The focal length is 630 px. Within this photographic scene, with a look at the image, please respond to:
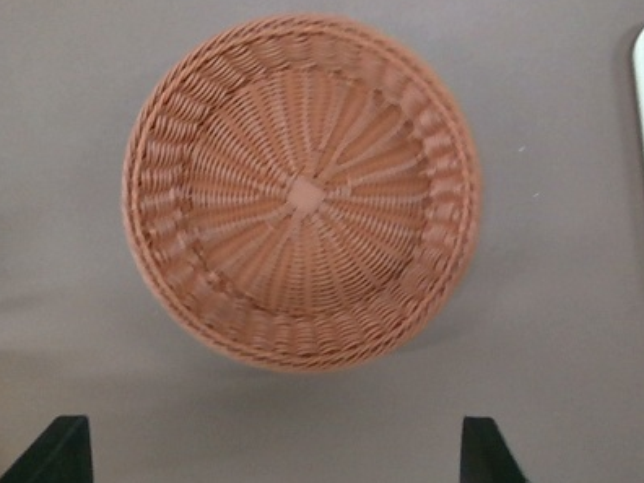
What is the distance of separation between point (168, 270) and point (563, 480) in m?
0.42

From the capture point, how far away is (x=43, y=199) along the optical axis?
0.58 m

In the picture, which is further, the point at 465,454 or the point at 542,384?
the point at 542,384

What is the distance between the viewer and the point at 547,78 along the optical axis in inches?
21.59

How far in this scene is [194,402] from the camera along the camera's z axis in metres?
0.61

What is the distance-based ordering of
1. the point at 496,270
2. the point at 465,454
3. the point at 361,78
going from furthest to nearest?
the point at 496,270, the point at 361,78, the point at 465,454

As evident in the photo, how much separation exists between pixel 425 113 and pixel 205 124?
0.624 ft

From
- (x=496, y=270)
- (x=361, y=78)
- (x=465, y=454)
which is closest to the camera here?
(x=465, y=454)

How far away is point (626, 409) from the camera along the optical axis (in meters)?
0.59

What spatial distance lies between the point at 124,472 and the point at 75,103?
14.03 inches

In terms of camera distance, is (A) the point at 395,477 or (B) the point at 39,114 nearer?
(B) the point at 39,114

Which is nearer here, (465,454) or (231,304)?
(465,454)

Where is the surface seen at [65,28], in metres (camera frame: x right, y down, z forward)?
(-0.229, -0.190, 0.558)

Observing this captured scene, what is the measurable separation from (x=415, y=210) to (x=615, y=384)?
254 mm

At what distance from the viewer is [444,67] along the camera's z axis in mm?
550

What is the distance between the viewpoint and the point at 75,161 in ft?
1.89

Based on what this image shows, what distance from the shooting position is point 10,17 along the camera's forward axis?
0.56 meters

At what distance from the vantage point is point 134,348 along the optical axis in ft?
1.98

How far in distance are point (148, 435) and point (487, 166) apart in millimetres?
409

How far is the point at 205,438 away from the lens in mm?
614

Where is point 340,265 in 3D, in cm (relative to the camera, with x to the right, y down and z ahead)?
(1.7, 2.1, 56.5)

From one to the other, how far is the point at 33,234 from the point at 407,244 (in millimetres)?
346

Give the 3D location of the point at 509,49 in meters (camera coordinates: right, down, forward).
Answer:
(0.165, -0.168, 0.546)
